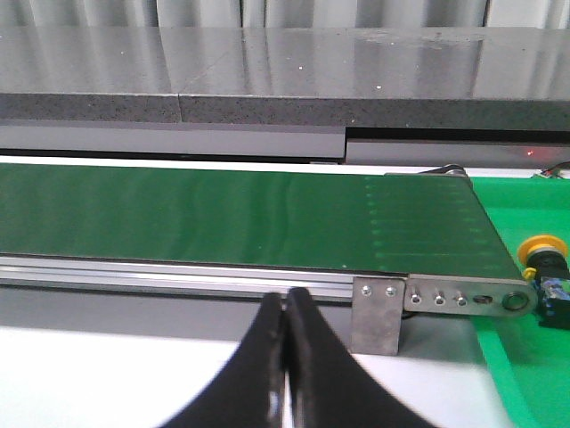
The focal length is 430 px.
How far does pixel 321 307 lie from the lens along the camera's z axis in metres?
0.323

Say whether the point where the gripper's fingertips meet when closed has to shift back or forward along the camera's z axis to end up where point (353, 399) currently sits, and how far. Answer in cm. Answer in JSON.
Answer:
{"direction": "back", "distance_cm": 5.0}

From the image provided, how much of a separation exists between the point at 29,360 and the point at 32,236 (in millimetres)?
91

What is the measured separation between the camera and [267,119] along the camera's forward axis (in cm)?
58.3

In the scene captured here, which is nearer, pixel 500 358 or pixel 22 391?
pixel 500 358

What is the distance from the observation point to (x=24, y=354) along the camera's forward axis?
326 millimetres

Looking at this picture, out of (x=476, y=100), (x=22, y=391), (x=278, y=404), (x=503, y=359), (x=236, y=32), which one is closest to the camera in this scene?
(x=278, y=404)

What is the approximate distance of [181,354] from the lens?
12.77 inches

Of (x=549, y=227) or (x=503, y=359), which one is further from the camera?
(x=549, y=227)

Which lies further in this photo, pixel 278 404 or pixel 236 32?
pixel 236 32

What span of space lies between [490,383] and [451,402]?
33mm

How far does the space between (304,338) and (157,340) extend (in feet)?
0.922

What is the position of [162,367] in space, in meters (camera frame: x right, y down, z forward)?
(-0.090, 0.117, 0.314)

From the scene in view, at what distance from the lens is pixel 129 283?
316 millimetres

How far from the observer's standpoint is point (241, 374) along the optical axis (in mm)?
76

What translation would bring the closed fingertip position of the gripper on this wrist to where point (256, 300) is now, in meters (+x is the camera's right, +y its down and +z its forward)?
(-0.028, 0.048, 0.244)

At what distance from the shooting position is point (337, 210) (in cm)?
35.9

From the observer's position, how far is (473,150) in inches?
22.84

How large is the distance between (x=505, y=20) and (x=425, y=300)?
100.4cm

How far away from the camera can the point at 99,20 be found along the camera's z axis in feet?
3.816

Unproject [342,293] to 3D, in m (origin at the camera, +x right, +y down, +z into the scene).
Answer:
(0.037, 0.061, 0.298)

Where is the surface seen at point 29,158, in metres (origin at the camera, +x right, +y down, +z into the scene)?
(-0.383, -0.069, 0.652)

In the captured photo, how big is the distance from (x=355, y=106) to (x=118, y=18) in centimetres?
89.1

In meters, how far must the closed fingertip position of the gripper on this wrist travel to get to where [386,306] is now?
0.192

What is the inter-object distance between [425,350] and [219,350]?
0.151 meters

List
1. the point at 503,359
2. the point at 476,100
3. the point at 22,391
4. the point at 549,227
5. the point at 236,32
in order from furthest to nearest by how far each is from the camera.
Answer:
the point at 236,32
the point at 476,100
the point at 549,227
the point at 22,391
the point at 503,359

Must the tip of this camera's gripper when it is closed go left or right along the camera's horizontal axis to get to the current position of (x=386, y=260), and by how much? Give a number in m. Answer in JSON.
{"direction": "right", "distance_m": 0.067}
